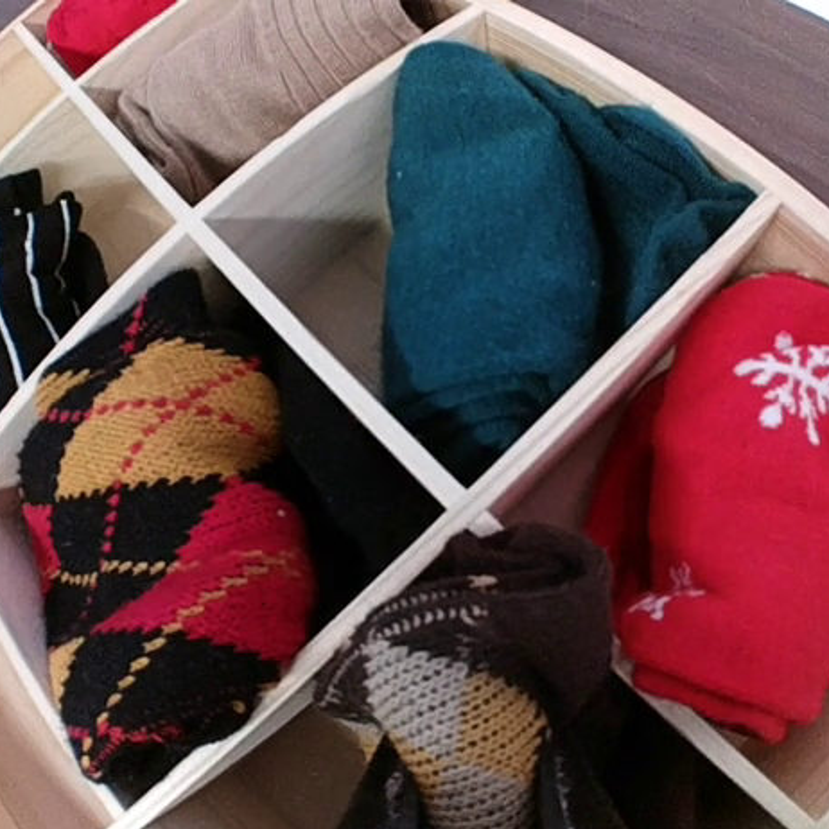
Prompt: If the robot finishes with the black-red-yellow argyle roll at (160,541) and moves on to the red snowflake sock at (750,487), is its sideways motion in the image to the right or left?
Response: right

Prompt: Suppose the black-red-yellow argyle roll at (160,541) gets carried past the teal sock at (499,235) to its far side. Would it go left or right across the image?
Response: right

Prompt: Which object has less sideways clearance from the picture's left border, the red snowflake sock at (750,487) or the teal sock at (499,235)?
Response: the teal sock

